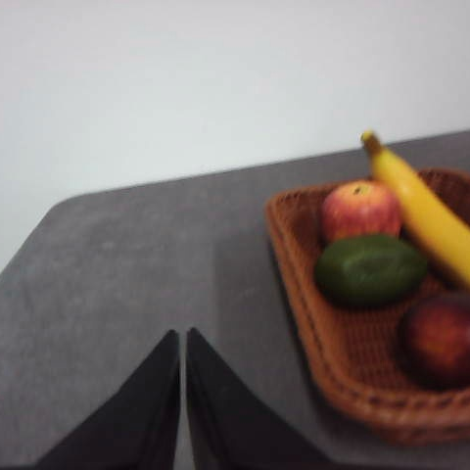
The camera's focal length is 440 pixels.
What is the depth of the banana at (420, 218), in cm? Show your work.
Real size: about 4.1 cm
Edge pixels: (408, 231), (440, 199)
Size in pixels = sqrt((440 - 408)^2 + (231 - 199)^2) = 45 px
Distance from the camera = focal length * real size / size in pixels = 440 * 4.1 / 45 = 40.1 cm
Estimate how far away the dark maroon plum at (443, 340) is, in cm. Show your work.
Real size: about 5.3 cm
Edge pixels: (443, 296), (443, 388)
Size in pixels = 388 - 296 = 92 px
Distance from the camera = focal length * real size / size in pixels = 440 * 5.3 / 92 = 25.3 cm
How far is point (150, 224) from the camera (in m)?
0.61
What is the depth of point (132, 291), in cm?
46.2
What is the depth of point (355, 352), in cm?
31.6
